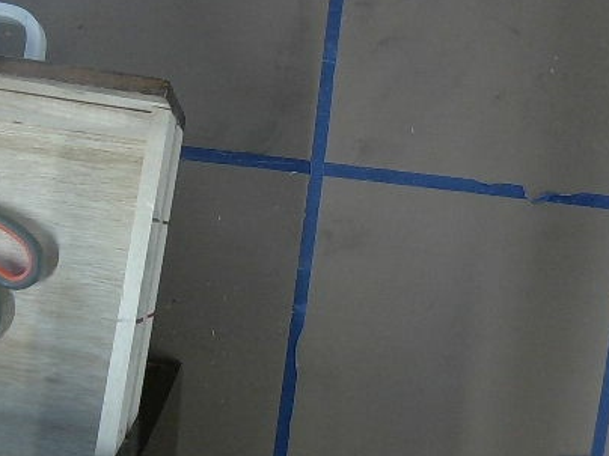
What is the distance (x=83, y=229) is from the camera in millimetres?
392

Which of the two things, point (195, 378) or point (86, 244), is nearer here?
point (86, 244)

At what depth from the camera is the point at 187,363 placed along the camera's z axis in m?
0.517

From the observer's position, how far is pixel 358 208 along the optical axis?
1.682ft

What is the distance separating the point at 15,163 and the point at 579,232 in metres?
0.391

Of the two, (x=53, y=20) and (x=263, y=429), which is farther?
(x=263, y=429)

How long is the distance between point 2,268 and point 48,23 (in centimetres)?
20.0

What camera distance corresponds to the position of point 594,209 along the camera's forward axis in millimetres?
522

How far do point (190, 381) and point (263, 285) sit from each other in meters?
0.090

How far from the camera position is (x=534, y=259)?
52.3 cm

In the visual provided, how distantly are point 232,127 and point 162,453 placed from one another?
0.249m

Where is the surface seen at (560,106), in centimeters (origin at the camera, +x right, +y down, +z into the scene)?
(18.5, -8.9, 51.3)

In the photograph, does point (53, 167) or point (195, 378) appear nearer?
point (53, 167)

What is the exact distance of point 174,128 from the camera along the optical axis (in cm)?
37.3

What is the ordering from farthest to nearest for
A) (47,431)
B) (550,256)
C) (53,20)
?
(550,256)
(53,20)
(47,431)

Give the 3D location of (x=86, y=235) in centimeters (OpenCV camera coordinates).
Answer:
(-12.3, 0.4, 39.2)

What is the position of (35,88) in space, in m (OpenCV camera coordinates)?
(-0.132, -0.069, 0.340)

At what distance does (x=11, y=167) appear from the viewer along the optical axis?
392mm

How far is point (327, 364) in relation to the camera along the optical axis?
0.522 metres

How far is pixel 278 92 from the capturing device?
0.503 meters

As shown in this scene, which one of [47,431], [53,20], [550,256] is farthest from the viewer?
[550,256]

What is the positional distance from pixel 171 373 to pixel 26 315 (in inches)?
5.26

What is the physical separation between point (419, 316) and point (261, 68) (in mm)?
216
